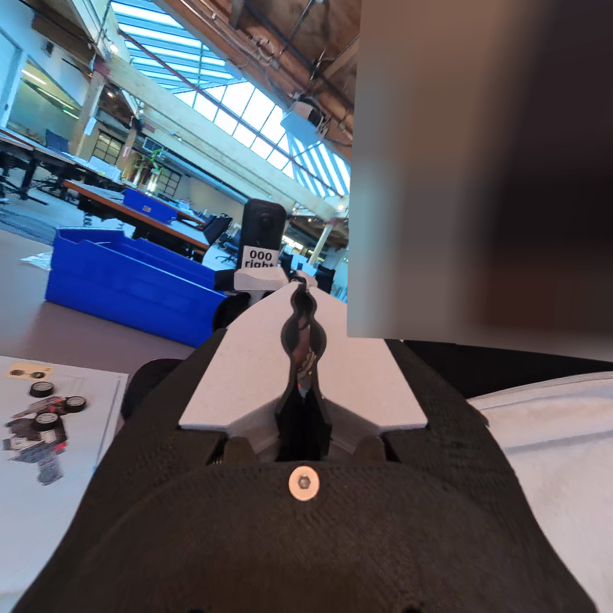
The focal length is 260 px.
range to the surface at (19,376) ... 23 centimeters
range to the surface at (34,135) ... 471 centimeters
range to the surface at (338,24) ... 276 centimeters
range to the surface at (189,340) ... 42 centimeters
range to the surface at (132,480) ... 5 centimeters
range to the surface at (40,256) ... 47 centimeters
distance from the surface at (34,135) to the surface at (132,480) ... 751 centimeters
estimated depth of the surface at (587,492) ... 12 centimeters
